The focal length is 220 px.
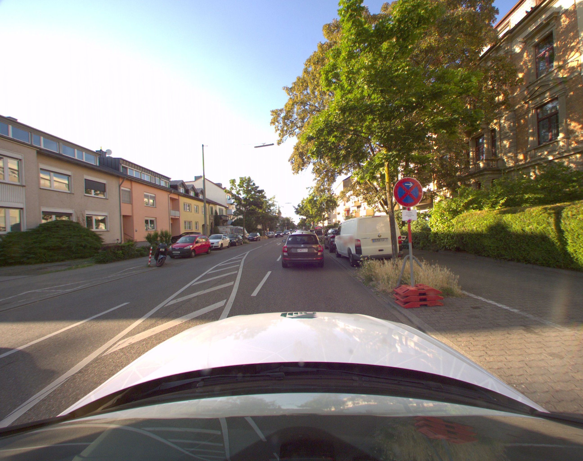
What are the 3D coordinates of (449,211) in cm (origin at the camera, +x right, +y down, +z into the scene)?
(696, -79, 985)

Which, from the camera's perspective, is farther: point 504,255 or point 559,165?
point 559,165

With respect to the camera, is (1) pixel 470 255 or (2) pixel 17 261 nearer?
(1) pixel 470 255

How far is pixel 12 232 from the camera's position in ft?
44.5

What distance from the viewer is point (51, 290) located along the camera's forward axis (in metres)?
6.88

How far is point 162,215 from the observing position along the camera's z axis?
29893mm

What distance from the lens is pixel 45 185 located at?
18.3 m

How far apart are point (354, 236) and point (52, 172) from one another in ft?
75.7

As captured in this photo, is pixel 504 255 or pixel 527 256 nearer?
pixel 527 256

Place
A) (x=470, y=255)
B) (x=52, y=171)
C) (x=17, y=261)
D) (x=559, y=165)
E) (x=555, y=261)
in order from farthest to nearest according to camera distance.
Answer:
(x=52, y=171), (x=17, y=261), (x=559, y=165), (x=470, y=255), (x=555, y=261)

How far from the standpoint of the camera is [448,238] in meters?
9.77

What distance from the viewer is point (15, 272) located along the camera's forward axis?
1060 cm

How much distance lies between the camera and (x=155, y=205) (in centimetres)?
2840

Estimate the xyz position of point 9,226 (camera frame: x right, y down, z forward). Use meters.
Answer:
(-17.62, -0.19, 13.45)

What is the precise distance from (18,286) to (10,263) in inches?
358

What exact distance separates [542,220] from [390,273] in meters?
4.38

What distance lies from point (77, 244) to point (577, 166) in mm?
29784

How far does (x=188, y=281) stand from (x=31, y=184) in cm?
1663

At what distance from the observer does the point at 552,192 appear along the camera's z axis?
32.1 ft

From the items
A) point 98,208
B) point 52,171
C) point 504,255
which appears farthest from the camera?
point 98,208

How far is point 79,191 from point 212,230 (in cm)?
2904

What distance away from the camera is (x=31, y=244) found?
13228 millimetres

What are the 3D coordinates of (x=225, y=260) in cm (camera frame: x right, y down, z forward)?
(-387, 172, 1213)
